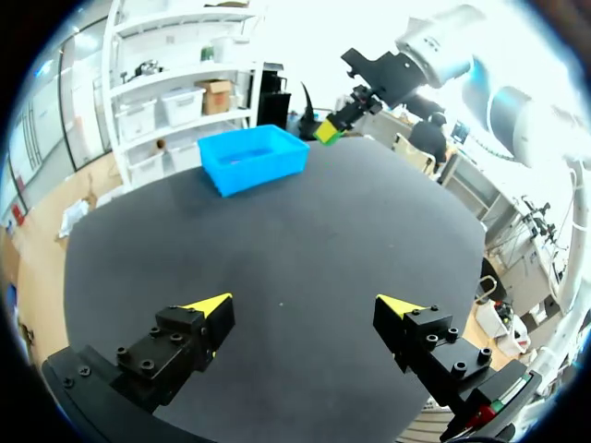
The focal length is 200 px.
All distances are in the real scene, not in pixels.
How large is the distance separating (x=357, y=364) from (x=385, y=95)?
1.170 feet

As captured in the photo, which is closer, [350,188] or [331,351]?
[331,351]

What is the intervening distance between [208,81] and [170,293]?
159.4 centimetres

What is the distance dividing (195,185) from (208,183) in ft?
0.102

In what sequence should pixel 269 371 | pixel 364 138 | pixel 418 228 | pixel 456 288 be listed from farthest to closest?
pixel 364 138 → pixel 418 228 → pixel 456 288 → pixel 269 371

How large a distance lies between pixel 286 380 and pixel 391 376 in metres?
0.146

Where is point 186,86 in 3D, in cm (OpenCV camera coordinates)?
(-102.1, -122.1, 114.1)

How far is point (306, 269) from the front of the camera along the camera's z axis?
298mm

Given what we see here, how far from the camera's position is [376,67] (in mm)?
179

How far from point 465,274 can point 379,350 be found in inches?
12.93

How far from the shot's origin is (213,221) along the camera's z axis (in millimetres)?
323

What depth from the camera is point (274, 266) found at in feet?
0.949

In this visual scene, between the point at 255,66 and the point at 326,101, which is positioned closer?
the point at 255,66

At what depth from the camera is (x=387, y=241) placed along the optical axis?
0.375 m

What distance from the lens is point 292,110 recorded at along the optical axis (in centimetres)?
198.2

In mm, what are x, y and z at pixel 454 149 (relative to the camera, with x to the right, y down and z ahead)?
(1754, -884, 1633)

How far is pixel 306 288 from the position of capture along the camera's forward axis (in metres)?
0.274

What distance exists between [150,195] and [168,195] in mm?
51

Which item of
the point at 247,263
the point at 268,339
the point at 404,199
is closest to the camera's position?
the point at 268,339

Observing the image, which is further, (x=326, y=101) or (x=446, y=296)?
(x=326, y=101)

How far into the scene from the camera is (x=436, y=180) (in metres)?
1.937

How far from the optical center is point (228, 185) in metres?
0.362

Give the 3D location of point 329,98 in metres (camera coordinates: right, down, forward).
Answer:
(0.346, -1.748, 2.241)
